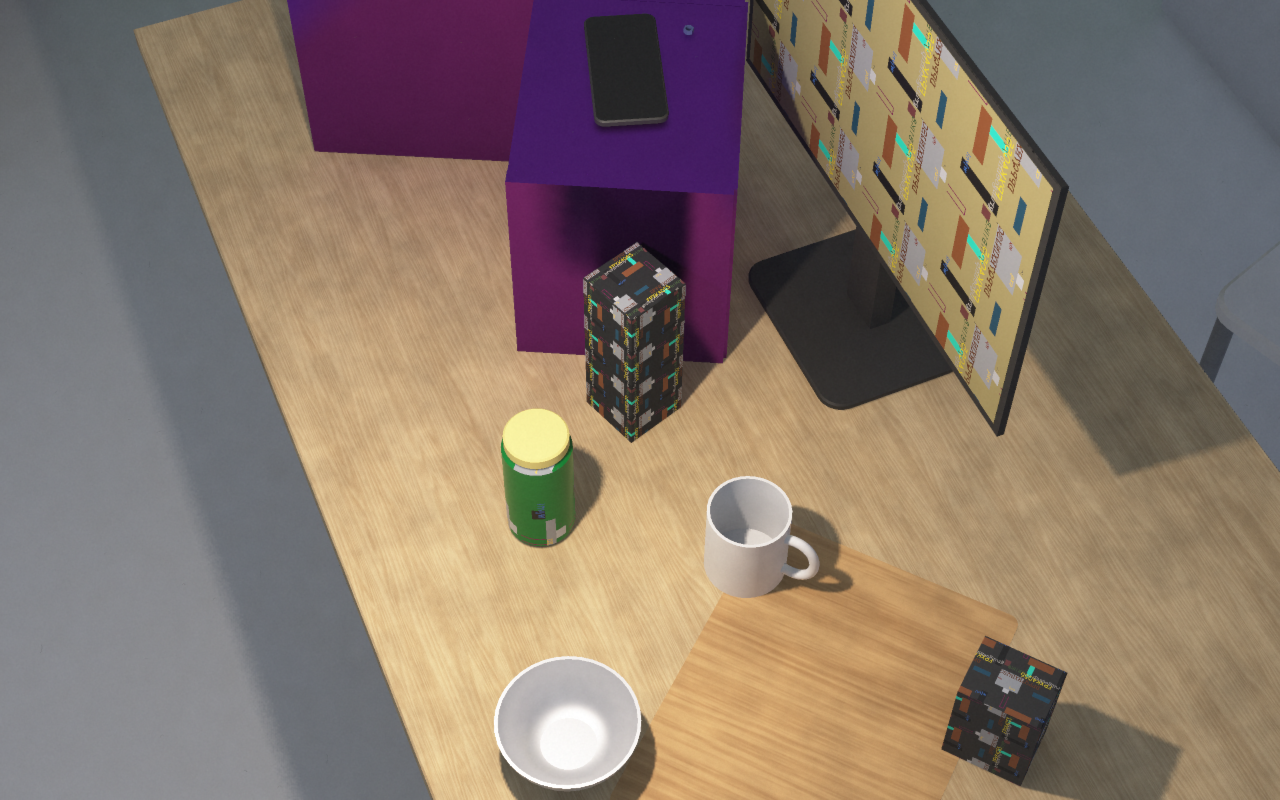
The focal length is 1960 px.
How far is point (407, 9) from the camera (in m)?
2.113
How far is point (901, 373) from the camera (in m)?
2.100
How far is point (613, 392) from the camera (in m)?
2.018
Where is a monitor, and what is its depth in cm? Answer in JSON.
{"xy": [910, 203], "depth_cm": 190.1}
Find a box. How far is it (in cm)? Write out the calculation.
Location: (1003, 710)
Endpoints: (958, 691), (1045, 730)
Span in the image = √((1045 - 958)² + (730 - 691)²) = 95 px
Real span ≈ 8.2 cm
Distance from the camera = focal length · real span / span in the image = 1960 · 8.2 / 95 = 169.2 cm
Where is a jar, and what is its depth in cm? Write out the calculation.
Location: (538, 477)
Endpoints: (504, 478), (573, 475)
Span in the image = √((573 - 504)² + (478 - 475)²) = 69 px
Real span ≈ 6.7 cm
Distance from the camera = focal length · real span / span in the image = 1960 · 6.7 / 69 = 190.3 cm
